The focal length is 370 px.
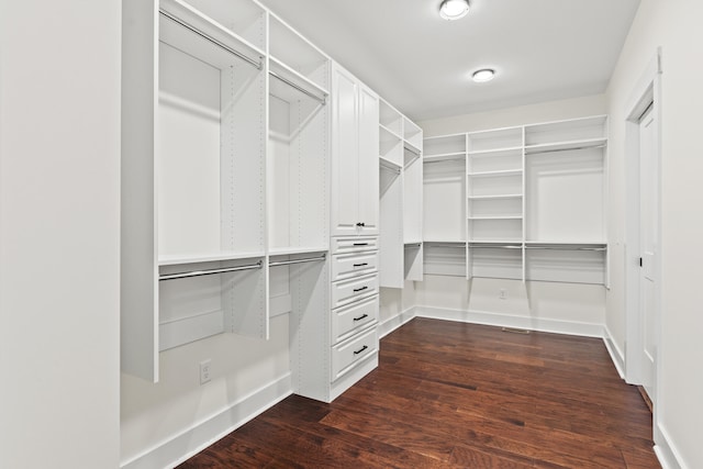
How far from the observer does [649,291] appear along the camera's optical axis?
8.95 ft

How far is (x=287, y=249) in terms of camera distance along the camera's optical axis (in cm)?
228

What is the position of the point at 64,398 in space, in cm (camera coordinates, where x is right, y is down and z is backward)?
(-92, 52, -120)

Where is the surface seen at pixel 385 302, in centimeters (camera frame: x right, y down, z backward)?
(40, 82, -450)

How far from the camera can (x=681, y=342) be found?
1.76 metres

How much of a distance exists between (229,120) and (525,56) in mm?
2739

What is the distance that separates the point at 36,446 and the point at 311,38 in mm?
2980

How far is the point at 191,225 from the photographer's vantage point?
206 centimetres

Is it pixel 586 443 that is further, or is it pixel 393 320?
pixel 393 320

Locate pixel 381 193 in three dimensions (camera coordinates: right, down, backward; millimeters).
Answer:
(333, -448, -4121)

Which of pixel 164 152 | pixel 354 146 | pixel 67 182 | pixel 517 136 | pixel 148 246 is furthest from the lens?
pixel 517 136

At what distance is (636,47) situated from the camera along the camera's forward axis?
8.80 ft

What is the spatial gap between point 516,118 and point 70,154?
4734mm

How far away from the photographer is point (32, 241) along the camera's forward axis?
1.13m

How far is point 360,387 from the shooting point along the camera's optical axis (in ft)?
9.60

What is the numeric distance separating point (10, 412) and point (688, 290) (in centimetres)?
260

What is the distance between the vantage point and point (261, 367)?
256 centimetres

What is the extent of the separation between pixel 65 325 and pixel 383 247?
314cm

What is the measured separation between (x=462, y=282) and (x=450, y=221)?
0.85m

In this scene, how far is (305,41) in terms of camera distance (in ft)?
7.84

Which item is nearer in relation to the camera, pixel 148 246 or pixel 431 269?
pixel 148 246

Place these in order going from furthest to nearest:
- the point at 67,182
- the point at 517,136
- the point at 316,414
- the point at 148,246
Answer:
the point at 517,136 > the point at 316,414 > the point at 148,246 > the point at 67,182

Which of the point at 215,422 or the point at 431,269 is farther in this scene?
the point at 431,269
